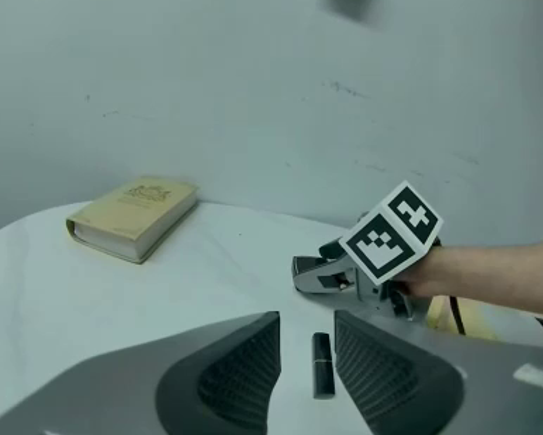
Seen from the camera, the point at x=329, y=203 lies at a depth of 51.5 cm.
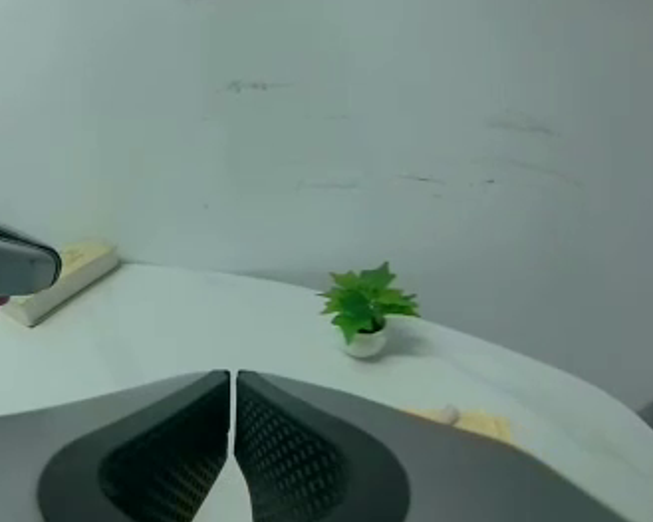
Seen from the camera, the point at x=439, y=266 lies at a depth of 51.5 cm.
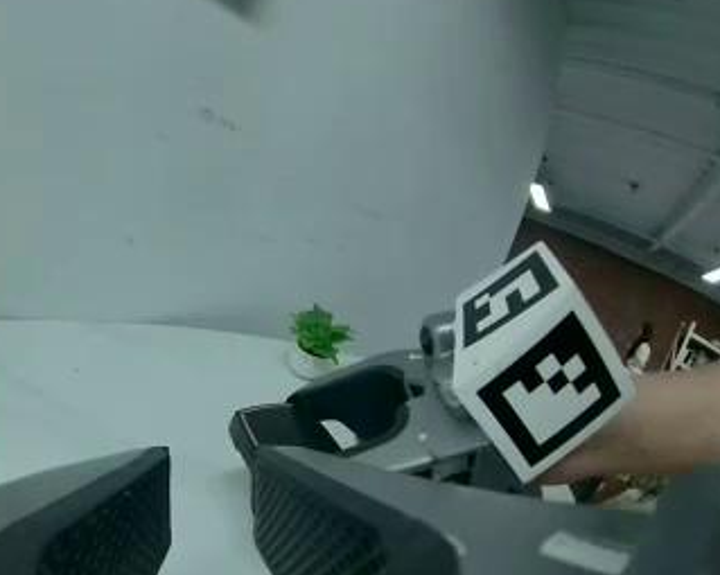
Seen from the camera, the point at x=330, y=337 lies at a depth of 50.9 cm.
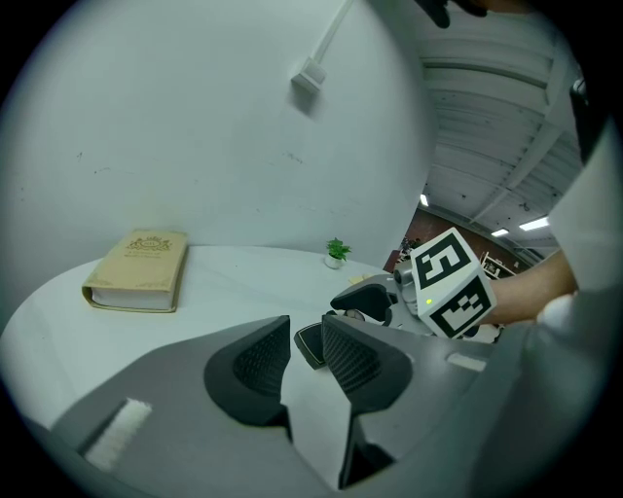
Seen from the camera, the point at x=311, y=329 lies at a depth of 22.8 cm.
